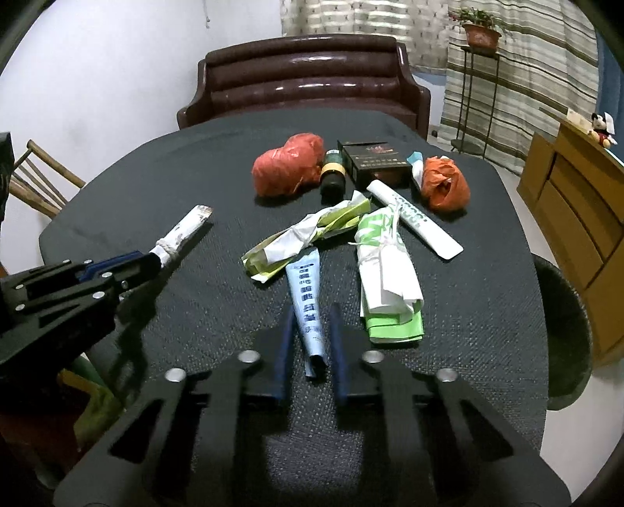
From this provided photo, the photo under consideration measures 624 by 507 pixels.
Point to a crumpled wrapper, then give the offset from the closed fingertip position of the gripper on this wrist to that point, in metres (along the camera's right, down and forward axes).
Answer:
(307, 234), offset (-0.004, -0.048, 0.013)

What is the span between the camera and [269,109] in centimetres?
152.6

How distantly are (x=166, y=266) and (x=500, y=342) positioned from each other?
0.701 ft

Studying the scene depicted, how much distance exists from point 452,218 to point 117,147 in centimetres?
179.3

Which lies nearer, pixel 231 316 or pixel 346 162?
pixel 231 316

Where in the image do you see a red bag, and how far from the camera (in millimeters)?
[287, 164], 175 millimeters

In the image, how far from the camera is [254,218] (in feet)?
0.592

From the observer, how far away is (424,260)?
13.4 centimetres

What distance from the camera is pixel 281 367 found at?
72mm

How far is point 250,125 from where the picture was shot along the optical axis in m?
0.411

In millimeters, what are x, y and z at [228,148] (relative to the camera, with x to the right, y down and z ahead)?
(-120, -151, 307)

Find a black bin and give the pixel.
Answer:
[561, 335]

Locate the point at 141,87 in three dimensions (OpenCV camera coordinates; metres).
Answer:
(-1.210, -1.177, 1.063)

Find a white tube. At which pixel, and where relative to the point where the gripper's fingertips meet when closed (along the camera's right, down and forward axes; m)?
(417,222), offset (0.068, -0.057, 0.019)

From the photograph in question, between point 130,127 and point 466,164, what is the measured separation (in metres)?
1.852

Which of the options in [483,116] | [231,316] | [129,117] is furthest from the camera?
[483,116]

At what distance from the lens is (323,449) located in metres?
0.072

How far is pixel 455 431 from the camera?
3.8 cm

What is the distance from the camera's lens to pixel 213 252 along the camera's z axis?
157 millimetres

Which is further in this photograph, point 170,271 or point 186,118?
point 186,118

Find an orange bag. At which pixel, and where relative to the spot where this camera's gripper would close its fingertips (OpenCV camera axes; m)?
(445, 183), offset (0.096, -0.088, 0.024)

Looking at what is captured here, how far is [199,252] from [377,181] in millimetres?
144

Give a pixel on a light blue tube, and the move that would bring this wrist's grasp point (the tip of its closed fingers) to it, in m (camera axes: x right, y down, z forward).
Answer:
[306, 284], offset (-0.004, -0.021, -0.012)
